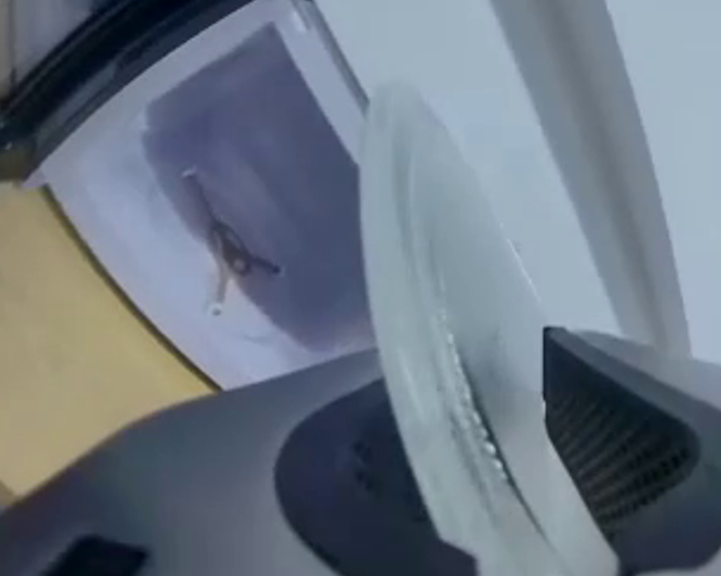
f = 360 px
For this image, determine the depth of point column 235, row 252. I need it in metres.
Point column 235, row 252 sits about 0.427 metres away.
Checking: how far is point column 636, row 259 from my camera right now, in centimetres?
89.4 centimetres.
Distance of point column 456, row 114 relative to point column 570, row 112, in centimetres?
Best guess: 29.8 centimetres.
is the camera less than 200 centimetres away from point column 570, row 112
Yes
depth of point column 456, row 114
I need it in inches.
It's about 25.5 inches away.
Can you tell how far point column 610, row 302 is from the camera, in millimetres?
I'd say 971 millimetres.
